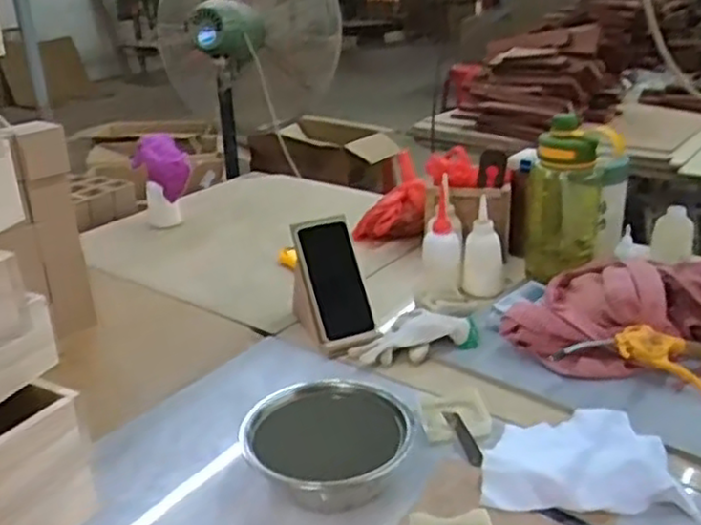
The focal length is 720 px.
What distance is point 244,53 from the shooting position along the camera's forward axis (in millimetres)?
1886

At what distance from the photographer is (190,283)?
1353mm

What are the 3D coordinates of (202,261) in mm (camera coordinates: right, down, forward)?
(-288, -3, 1414)

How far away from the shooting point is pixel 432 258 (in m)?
1.148

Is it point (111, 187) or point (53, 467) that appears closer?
point (53, 467)

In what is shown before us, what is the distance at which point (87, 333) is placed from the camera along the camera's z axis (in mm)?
1074

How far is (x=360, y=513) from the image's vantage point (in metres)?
0.723

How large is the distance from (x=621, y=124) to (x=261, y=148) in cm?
128.8

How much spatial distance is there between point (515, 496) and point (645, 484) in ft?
0.418

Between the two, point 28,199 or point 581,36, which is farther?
point 581,36

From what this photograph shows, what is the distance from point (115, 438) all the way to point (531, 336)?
54.0 centimetres

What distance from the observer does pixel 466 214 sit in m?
1.229

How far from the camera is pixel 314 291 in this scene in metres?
1.028

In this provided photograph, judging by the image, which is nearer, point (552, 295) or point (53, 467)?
point (53, 467)

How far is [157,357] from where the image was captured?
40.49 inches

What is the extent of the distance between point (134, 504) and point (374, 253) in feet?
2.347

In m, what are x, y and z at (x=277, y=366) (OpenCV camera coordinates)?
(-0.097, 0.138, 0.962)

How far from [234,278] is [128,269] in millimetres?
260

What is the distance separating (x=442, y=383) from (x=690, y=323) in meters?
0.335

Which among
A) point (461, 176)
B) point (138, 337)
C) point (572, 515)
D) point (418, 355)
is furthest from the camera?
point (461, 176)

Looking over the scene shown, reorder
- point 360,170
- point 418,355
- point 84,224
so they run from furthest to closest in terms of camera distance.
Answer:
point 360,170, point 84,224, point 418,355

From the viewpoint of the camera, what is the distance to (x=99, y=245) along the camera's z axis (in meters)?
1.494

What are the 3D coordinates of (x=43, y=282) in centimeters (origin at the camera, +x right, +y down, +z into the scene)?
(-43.9, 2.8, 103.4)
